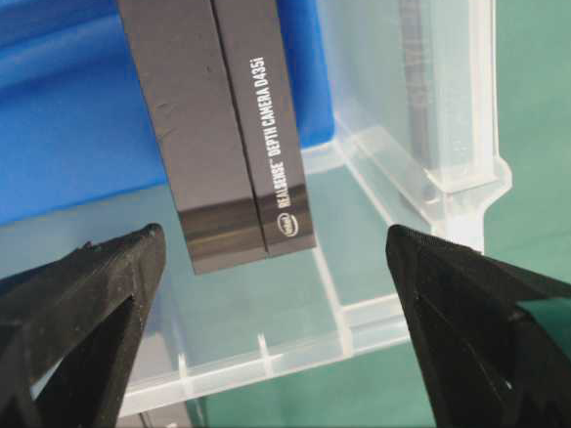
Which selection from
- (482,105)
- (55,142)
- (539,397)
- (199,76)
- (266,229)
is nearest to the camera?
(539,397)

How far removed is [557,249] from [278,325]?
0.932 feet

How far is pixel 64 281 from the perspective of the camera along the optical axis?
0.115 m

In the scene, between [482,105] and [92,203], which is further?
[92,203]

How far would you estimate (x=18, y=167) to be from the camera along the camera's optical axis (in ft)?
1.023

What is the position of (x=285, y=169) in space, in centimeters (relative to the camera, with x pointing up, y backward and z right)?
(1.7, -23.9, 0.0)

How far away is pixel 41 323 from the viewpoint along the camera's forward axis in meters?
0.098

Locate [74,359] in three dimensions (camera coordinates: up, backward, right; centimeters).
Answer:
(-3.1, -13.3, -4.5)

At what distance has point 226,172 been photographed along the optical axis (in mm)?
235

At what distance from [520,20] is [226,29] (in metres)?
0.220

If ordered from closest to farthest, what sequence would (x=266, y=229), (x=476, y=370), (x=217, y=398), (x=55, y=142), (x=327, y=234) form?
1. (x=476, y=370)
2. (x=266, y=229)
3. (x=327, y=234)
4. (x=55, y=142)
5. (x=217, y=398)

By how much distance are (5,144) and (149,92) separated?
0.127 m

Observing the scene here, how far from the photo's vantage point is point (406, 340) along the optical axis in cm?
22.7

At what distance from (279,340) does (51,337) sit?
0.448 feet

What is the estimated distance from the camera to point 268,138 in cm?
23.2

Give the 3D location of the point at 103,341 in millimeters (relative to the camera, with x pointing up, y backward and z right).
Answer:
(-28, -137, -40)

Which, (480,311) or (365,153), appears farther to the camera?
(365,153)

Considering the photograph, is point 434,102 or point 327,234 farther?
point 327,234

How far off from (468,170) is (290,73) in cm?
13.0

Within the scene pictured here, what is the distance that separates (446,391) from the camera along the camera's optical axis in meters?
0.127

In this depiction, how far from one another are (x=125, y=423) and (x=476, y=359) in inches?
9.63

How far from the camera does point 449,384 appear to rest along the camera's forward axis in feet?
0.421

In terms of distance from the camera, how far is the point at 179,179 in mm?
234
